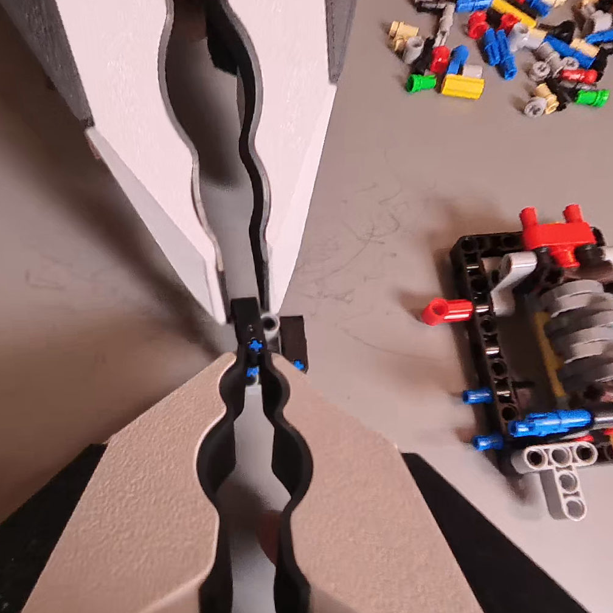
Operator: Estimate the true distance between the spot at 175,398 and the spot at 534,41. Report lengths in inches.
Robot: 9.5 inches
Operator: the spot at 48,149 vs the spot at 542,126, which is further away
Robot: the spot at 542,126
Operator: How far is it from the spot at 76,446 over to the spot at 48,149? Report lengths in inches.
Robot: 5.0 inches
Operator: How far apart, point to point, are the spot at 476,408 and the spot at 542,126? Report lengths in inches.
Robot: 5.3 inches
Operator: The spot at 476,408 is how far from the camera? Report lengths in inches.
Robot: 6.9 inches
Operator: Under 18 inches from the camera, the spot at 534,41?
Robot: yes
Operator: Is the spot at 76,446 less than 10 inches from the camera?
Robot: yes
